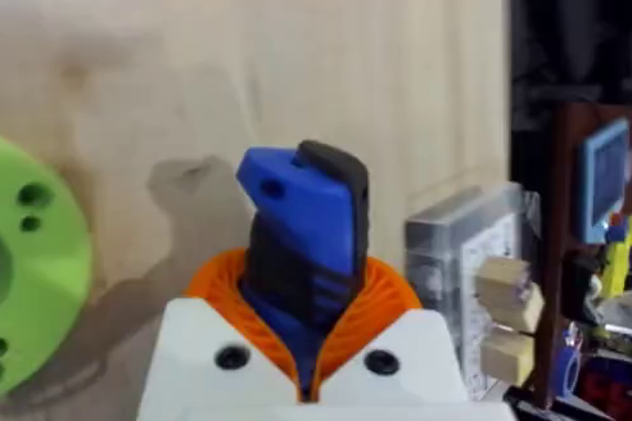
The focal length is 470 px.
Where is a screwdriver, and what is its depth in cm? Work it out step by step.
Pixel: (301, 257)
Endpoints: (243, 271), (364, 271)
Span in the image = 364 - 243 = 121 px
Physical span ≈ 4.2 cm
Distance = focal length × physical span / span in the image = 470 × 4.2 / 121 = 16.3 cm
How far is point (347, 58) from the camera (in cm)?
27.7
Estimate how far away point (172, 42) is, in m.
0.195
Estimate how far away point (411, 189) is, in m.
0.352
